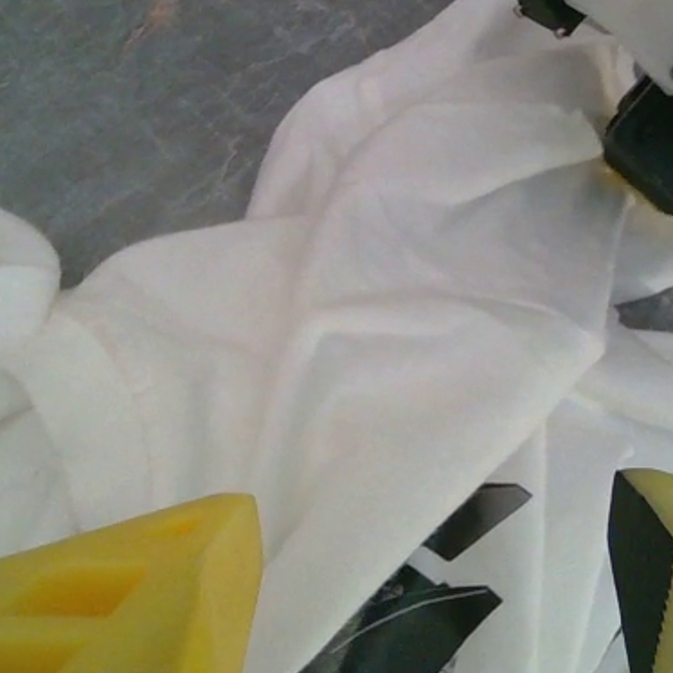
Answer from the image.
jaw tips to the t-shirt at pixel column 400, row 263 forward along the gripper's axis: 128 millimetres.
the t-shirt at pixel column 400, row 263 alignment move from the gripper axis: Left by 11 millimetres; down by 29 millimetres.
